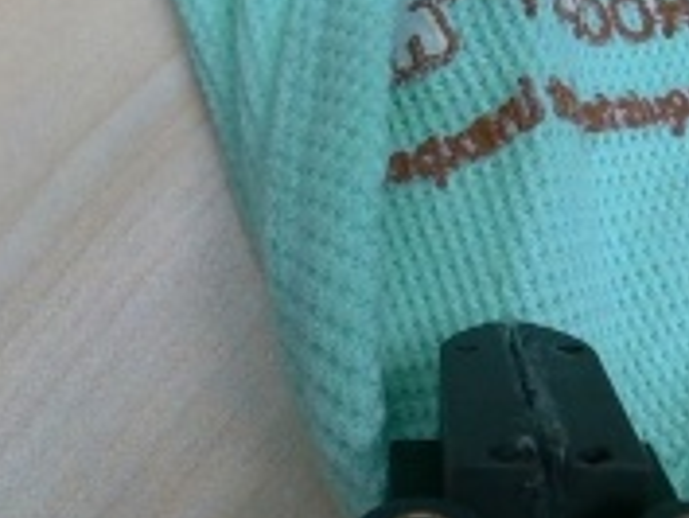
Operator: Camera distance of the point at column 340, row 192, in metres?
Robot: Approx. 0.095 m.
Operator: distance from the point at column 274, row 177 to the point at column 153, row 321, in metres?
Robot: Approx. 0.029 m.
Operator: Which has more distance from the camera: the point at column 340, row 56 or the point at column 173, row 99?
Robot: The point at column 173, row 99.
Operator: Judge whether the point at column 274, row 177 lies more than 0.05 m away from the camera. Reply YES or NO.
Robot: YES.
Operator: how far the point at column 340, row 192 from the point at column 29, row 60
Answer in metres.
Robot: Approx. 0.060 m.
